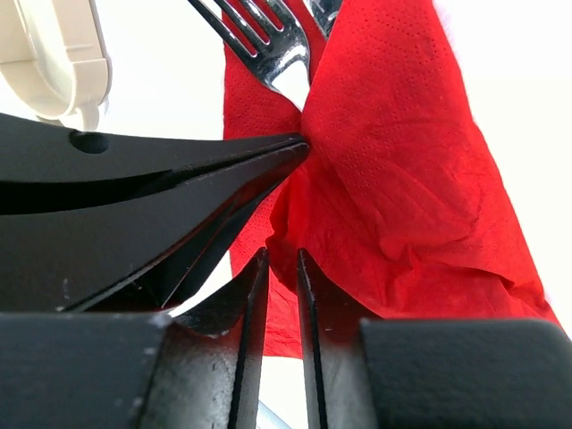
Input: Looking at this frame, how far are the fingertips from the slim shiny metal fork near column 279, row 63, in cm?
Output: 7.7 cm.
